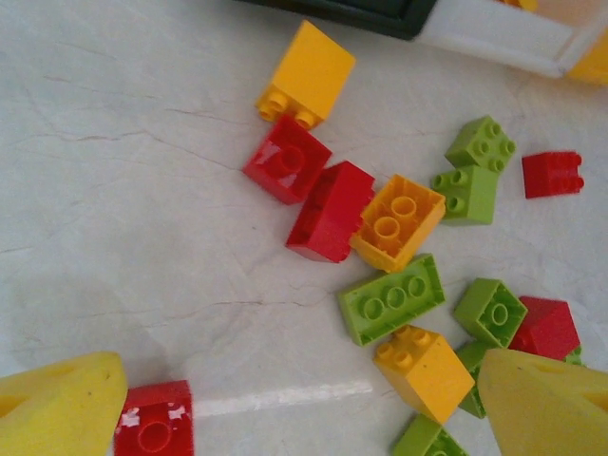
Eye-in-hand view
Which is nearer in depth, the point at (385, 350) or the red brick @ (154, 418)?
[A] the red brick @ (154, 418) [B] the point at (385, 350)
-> A
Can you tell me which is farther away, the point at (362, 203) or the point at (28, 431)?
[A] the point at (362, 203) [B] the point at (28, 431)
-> A
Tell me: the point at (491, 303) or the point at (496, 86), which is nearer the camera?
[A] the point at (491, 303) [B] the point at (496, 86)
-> A
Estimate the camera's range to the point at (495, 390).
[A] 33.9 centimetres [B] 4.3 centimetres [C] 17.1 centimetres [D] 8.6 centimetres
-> D
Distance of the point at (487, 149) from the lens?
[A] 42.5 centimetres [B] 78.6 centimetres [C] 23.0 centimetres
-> C
